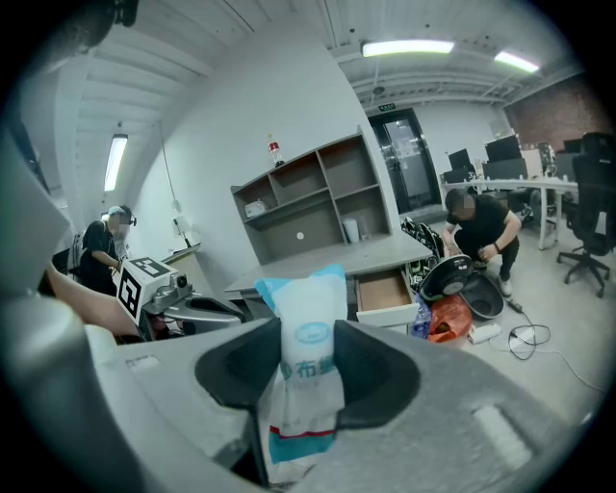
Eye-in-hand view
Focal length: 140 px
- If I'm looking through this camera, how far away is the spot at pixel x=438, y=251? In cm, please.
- 122.3 centimetres.
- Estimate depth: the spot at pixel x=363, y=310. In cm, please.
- 49.8 centimetres, roughly.
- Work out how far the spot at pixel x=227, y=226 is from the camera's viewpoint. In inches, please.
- About 45.0 inches from the camera.
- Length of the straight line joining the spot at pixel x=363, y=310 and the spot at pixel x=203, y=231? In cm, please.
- About 152.3 centimetres, straight-line.
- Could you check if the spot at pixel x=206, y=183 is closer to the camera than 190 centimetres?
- yes
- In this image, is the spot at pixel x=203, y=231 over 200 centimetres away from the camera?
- no
